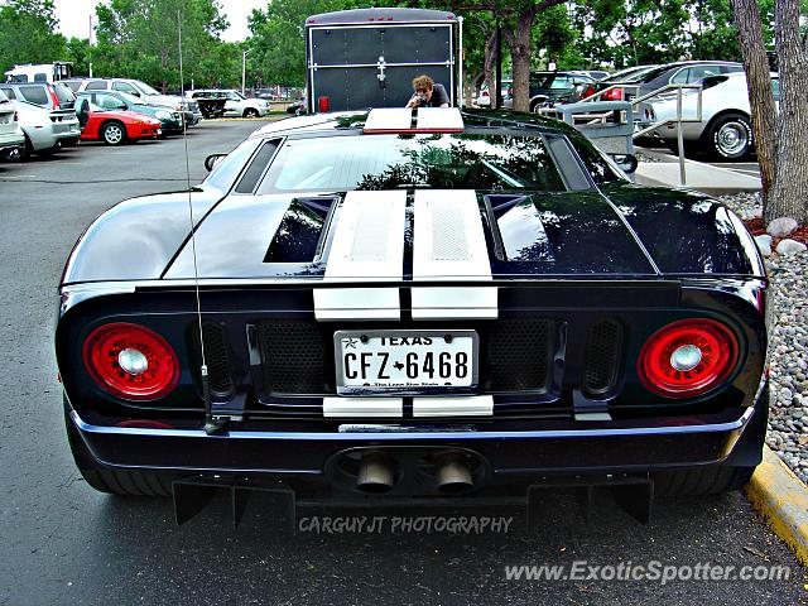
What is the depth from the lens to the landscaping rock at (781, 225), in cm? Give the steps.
Opposite edges: (766, 230), (799, 224)
Actual span across the line of sight ≈ 27.4 cm
Span in the image = √((799 - 766)² + (230 - 224)²) = 34 px
Focal length ≈ 880 px
Distance from the camera = focal length × actual span / span in the image = 880 × 27.4 / 34 = 709.2 cm
